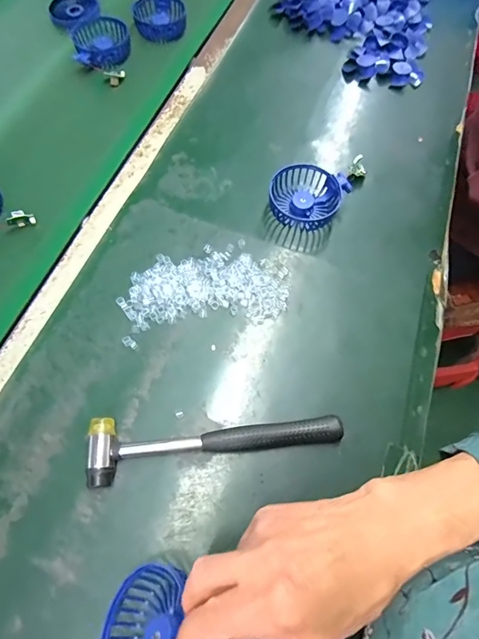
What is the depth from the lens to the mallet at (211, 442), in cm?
36.6
